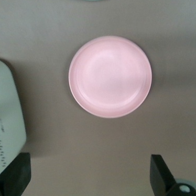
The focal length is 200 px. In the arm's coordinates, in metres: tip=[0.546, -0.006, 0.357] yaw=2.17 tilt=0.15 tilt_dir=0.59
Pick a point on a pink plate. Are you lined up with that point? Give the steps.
Pink plate: pixel (110, 76)
Spot straight below the gripper: (99, 79)
Gap right in the image ≈ 0.027 m
Gap up in the image ≈ 0.007 m
Image right, in the arm's axes = (cos(yaw), sin(yaw)) = (cos(2.17), sin(2.17)) = (-0.564, 0.826)
Image up, in the arm's axes = (-sin(yaw), cos(yaw)) = (-0.826, -0.564)
Move = gap right · image right + gap up · image up = 0.027 · (-0.564, 0.826) + 0.007 · (-0.826, -0.564) = (-0.021, 0.018) m
New position = tip + move = (0.546, -0.006) + (-0.021, 0.018) = (0.525, 0.012) m
Distance to move = √((-0.021)² + 0.018²) = 0.028 m
Lined up (within 0.02 m)? 0.028 ≥ 0.02, so no
